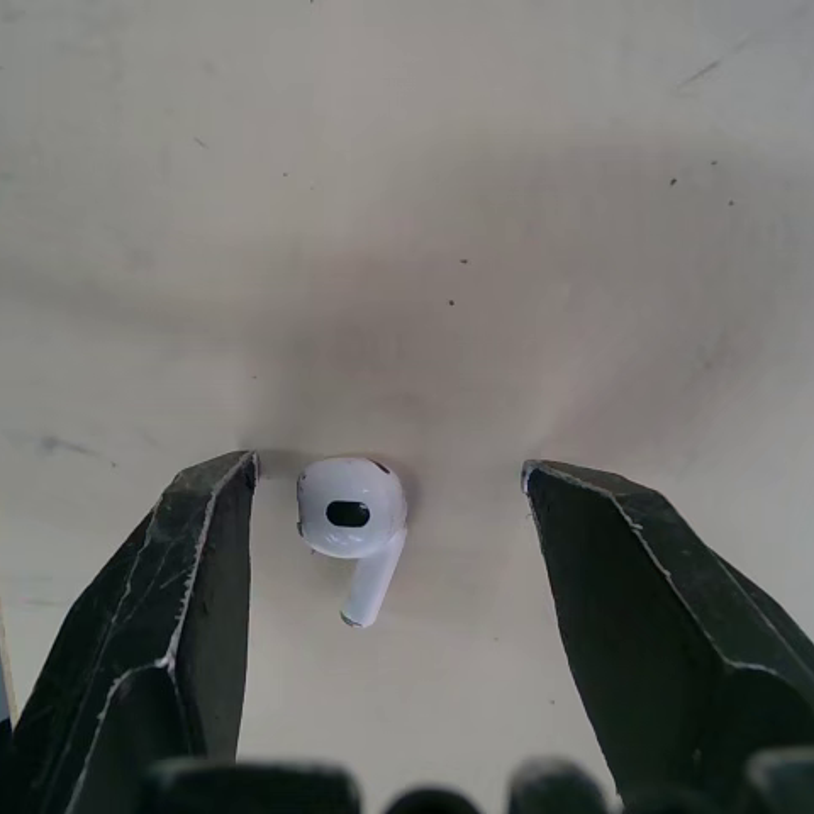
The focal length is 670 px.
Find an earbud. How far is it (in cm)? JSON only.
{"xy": [351, 507], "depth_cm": 10.1}
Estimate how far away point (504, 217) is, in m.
0.093
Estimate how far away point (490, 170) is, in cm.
9.1
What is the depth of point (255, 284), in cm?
9.9
